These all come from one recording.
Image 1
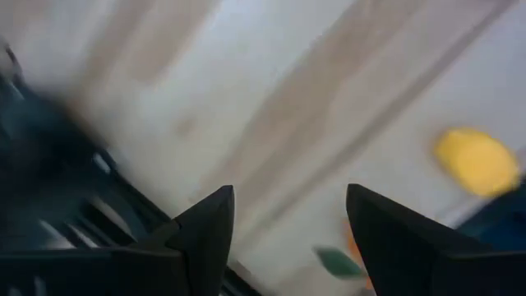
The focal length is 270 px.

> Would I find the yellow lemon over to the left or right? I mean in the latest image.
right
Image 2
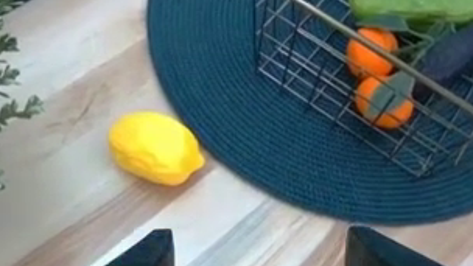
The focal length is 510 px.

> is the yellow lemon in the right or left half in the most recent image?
left
